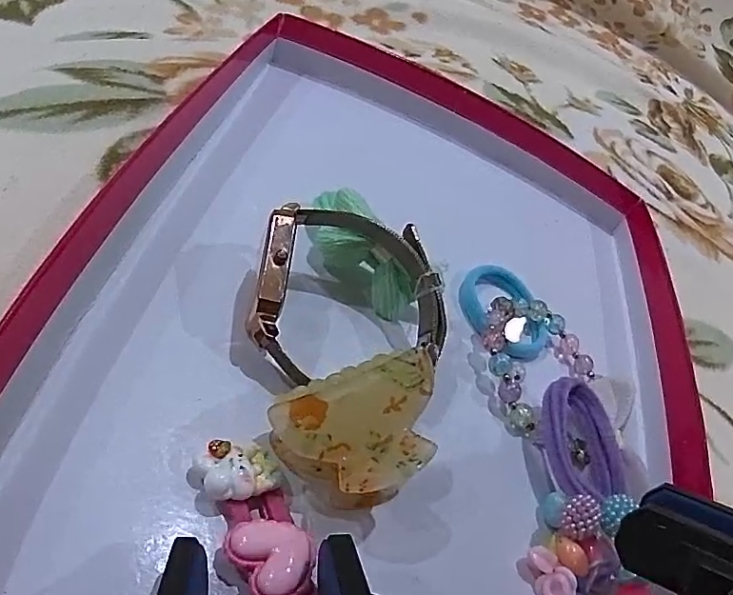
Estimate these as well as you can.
Where along the depth axis is point (179, 128), counting from the camera, in cm? Use a full sentence.
Point (179, 128) appears at a camera distance of 19.1 cm.
How much distance separates the camera from point (286, 498), in cm? Use a full sentence.
The image puts point (286, 498) at a depth of 13.9 cm.
Can you tell how far point (423, 257) is from the camera, in cm? Use a full sentence.
The scene depth at point (423, 257) is 18.8 cm.
Tell me the distance from the camera to point (680, 430). Give it in cm. Use a full sentence.
From the lens, point (680, 430) is about 20.2 cm away.
Based on this photo, what's the distance between point (680, 430) and point (205, 116), in cm? Use a full sentence.
A straight line from point (680, 430) to point (205, 116) would be 21.7 cm long.
Point (18, 259) is how far from the camera, in cm? Use a full sentence.
Point (18, 259) appears at a camera distance of 15.8 cm.
dist point (423, 257) to point (18, 259), in cm? Use a full sentence.
The distance of point (423, 257) from point (18, 259) is about 12.7 cm.
